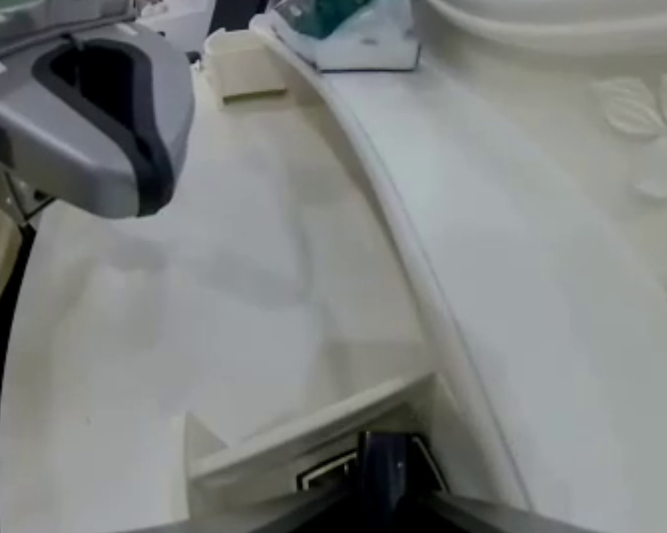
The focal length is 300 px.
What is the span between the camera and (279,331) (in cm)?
19.0

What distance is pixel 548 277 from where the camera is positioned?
10.3 centimetres

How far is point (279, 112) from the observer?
1.278 ft

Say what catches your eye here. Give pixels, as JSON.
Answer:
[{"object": "slim dark tube", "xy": [379, 476]}]

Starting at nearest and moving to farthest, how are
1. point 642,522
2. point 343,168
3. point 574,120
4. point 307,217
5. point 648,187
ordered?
point 642,522 → point 648,187 → point 574,120 → point 307,217 → point 343,168

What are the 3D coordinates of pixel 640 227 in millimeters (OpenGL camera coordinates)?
(154, 31, -110)

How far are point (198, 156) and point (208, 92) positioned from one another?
7.77 inches

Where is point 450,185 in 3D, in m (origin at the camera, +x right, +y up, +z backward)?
(0.053, 0.040, -0.136)

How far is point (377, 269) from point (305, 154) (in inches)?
6.63

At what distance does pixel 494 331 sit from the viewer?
0.09 meters

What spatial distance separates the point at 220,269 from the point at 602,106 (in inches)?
10.37

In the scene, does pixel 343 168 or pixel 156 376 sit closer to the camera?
pixel 156 376

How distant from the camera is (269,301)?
0.20 metres

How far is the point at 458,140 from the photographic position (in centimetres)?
16.7

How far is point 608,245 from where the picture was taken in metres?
0.12

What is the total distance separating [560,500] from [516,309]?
0.07 metres

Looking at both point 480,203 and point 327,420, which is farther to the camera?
point 480,203

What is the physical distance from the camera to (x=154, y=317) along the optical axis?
0.653 ft
